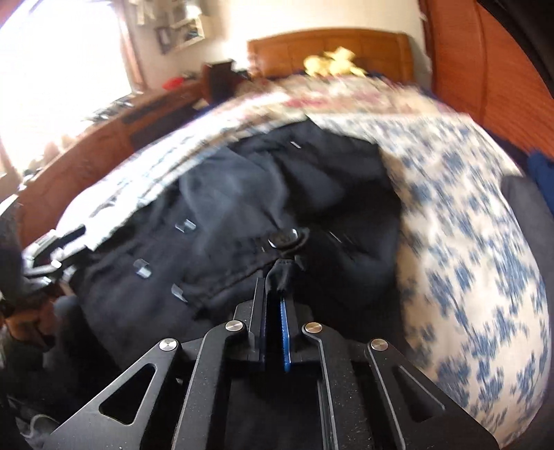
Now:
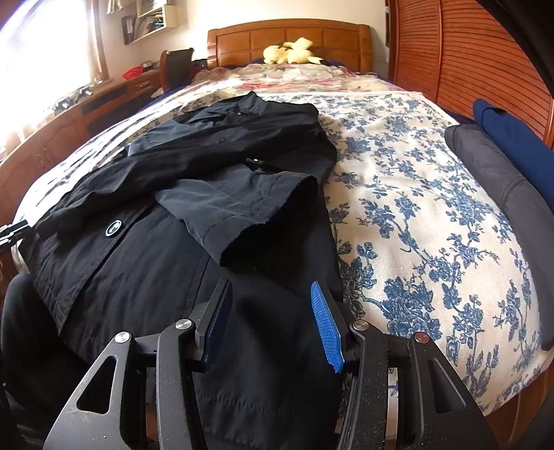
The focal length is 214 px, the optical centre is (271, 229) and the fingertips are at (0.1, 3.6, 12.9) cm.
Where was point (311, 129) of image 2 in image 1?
[377, 177]
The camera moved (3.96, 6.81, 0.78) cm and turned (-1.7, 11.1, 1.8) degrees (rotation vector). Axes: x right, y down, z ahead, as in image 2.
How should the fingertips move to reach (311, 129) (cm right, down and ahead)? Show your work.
In image 1: (377, 177)
Lens distortion: too large to triangulate
Depth by eye ≈ 29.8 cm
Right of the camera ≈ 6.2 cm
Down from the camera ≈ -15.4 cm
Offset = (right, down, depth) - fingertips = (6.2, -15.4, 29.8) - (0.1, 3.6, 12.9) = (6.1, -19.0, 16.9) cm
Between the fingers? no
